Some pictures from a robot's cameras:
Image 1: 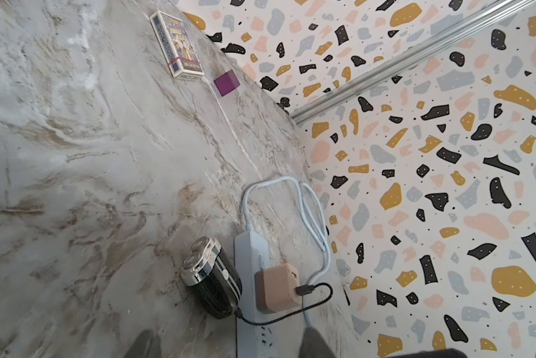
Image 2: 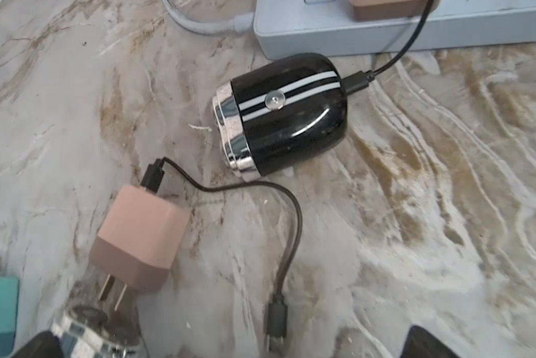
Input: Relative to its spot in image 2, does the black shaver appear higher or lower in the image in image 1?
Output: lower
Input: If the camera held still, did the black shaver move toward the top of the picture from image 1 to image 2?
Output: yes
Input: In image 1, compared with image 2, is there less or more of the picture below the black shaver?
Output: less
